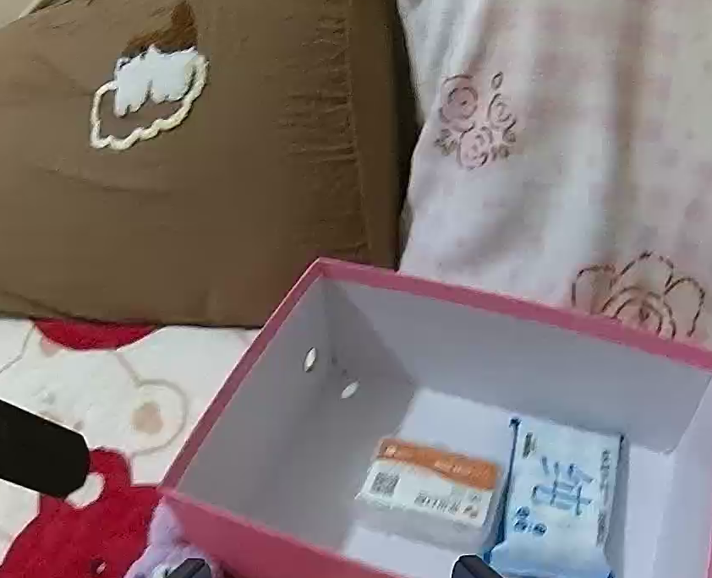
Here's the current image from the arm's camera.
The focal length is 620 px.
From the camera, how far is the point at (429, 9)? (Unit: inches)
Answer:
17.0 in
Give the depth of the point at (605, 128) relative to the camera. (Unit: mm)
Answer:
369 mm
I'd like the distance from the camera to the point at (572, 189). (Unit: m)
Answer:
0.394 m
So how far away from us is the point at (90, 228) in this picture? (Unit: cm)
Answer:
53.4 cm
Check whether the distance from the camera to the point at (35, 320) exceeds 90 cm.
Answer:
Nope
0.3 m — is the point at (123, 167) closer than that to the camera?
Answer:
Nope
